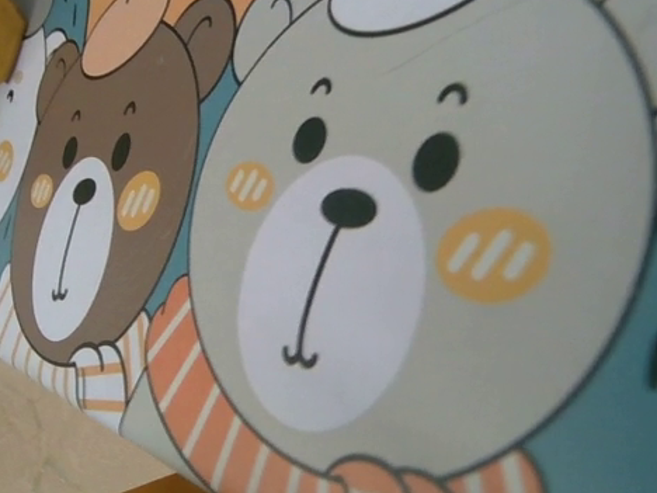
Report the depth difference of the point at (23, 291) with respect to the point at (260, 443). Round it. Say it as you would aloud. Three centimetres
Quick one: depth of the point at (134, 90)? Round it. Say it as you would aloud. Seven centimetres
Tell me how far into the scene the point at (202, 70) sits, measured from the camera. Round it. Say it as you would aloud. Six centimetres
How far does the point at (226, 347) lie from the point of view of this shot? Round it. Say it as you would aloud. Six centimetres
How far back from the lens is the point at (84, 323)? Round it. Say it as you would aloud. Seven centimetres
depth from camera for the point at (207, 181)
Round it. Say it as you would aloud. Six centimetres
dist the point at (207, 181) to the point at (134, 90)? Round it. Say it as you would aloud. Two centimetres
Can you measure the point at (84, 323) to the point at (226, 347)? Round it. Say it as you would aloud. Three centimetres
